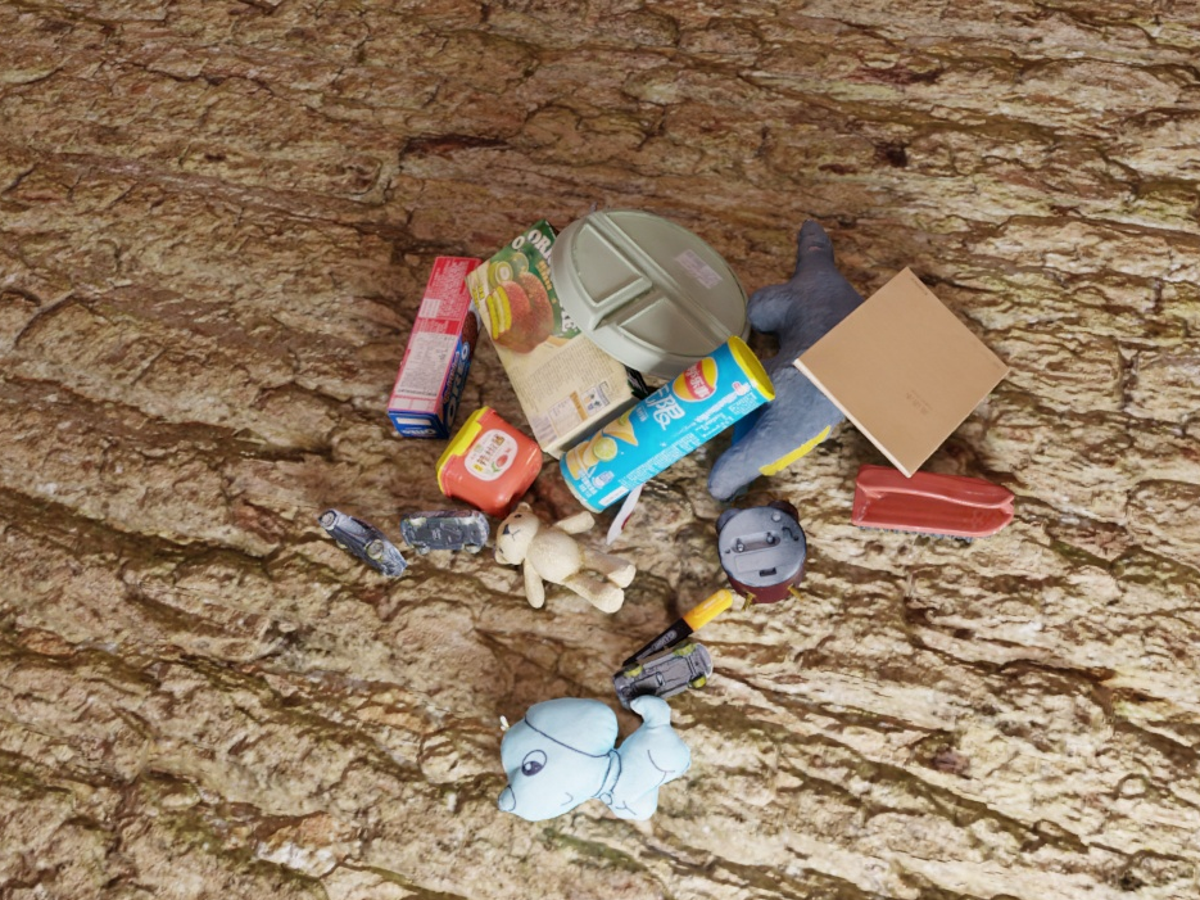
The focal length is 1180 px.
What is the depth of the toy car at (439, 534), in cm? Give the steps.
Edges: (400, 532), (490, 531)
Real span ≈ 8.9 cm
Span in the image = √((490 - 400)² + (532 - 531)²) = 90 px
Depth = focal length · real span / span in the image = 1180 · 8.9 / 90 = 116.7 cm
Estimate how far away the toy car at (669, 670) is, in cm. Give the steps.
Edges: (617, 695), (711, 657)
Real span ≈ 9.2 cm
Span in the image = √((711 - 617)² + (695 - 657)²) = 101 px
Depth = focal length · real span / span in the image = 1180 · 9.2 / 101 = 107.5 cm
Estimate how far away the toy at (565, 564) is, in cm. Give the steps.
Edges: (495, 561), (631, 562)
Real span ≈ 12.9 cm
Span in the image = √((631 - 495)² + (562 - 561)²) = 136 px
Depth = focal length · real span / span in the image = 1180 · 12.9 / 136 = 111.9 cm
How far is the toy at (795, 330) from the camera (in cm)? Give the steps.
Edges: (804, 221), (743, 492)
Real span ≈ 27.9 cm
Span in the image = √((804 - 743)² + (492 - 221)²) = 278 px
Depth = focal length · real span / span in the image = 1180 · 27.9 / 278 = 118.4 cm
